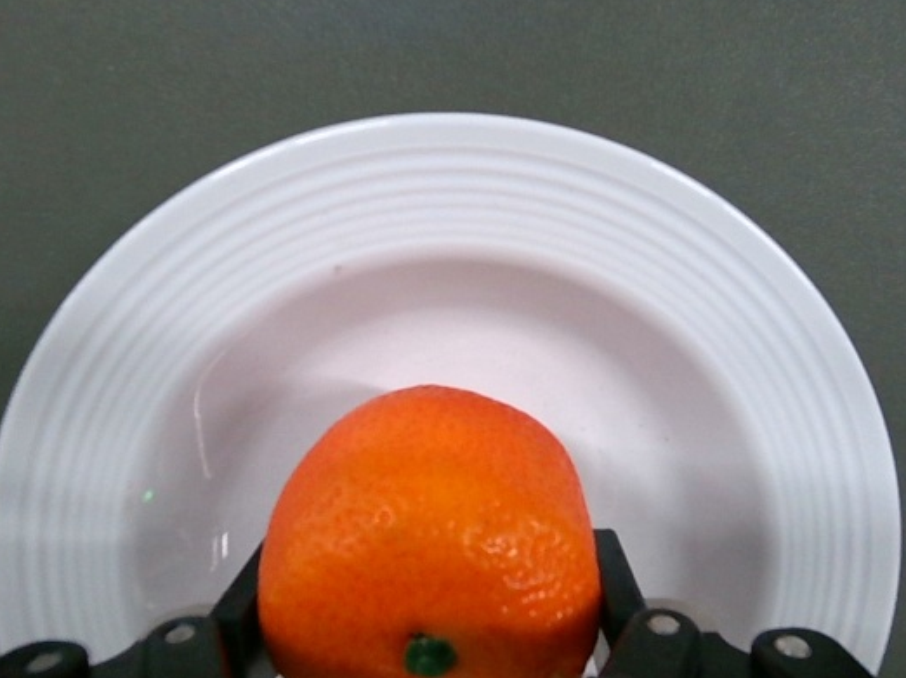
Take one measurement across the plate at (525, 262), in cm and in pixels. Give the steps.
Physical size ≈ 19.9 cm
Edges: (18, 382), (874, 395)
Apparent size = √((874 - 18)² + (395 - 382)²) = 856 px
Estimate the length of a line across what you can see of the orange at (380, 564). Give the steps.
Physical size ≈ 6.1 cm
Edges: (261, 564), (596, 564)
Apparent size = 596 - 261 = 335 px
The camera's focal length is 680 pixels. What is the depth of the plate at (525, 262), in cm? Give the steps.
Depth = focal length × physical size / apparent size = 680 × 19.9 / 856 = 15.8 cm
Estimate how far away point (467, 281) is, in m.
0.166
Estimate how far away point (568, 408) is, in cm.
18.1
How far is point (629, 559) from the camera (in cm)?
18.6
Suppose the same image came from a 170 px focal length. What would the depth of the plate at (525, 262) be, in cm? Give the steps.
Depth = focal length × physical size / apparent size = 170 × 19.9 / 856 = 4.0 cm
